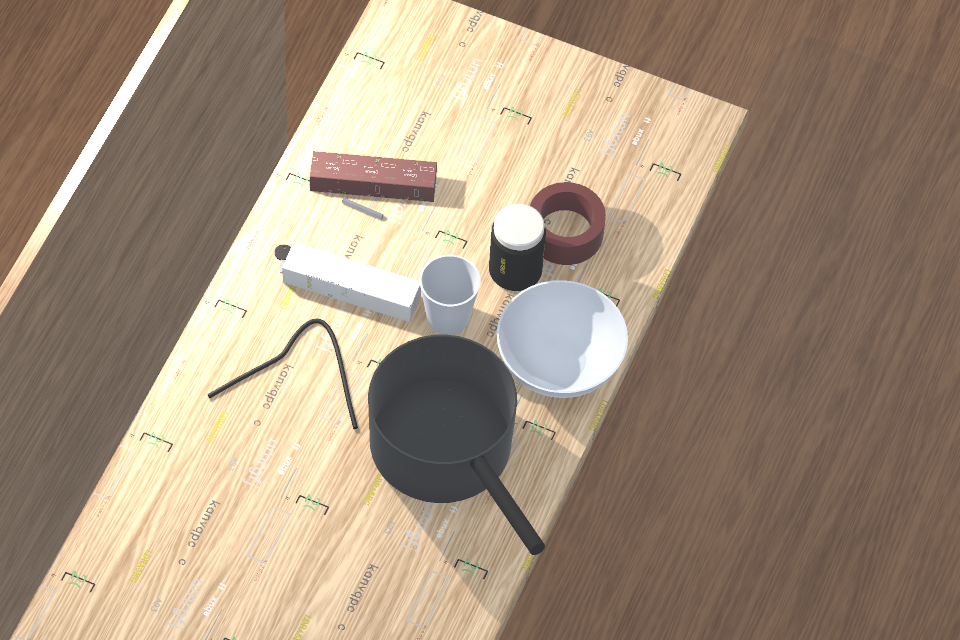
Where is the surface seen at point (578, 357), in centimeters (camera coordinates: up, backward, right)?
(-5.2, -470.2, 13.7)

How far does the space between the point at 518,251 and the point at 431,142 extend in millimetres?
295

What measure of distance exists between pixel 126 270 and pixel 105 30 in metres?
1.182

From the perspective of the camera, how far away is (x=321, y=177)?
4.801m

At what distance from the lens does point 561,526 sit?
555.8 centimetres

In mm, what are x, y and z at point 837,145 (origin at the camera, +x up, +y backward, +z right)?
(307, -5969, 629)

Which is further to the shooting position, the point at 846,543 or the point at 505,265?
the point at 846,543

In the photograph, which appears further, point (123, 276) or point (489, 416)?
point (123, 276)

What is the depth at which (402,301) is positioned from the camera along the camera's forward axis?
4.697 m

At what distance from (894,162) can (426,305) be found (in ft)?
5.049

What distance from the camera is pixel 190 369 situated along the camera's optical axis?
4.675 metres

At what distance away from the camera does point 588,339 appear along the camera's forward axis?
4.713 meters

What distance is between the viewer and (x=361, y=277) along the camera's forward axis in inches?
185.63

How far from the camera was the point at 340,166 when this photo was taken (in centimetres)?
481.2

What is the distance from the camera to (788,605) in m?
5.498

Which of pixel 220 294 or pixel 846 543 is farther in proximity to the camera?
pixel 846 543

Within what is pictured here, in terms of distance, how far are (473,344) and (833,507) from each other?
1.204 meters

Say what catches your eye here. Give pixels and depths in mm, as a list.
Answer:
- pot (446, 424): 4639 mm
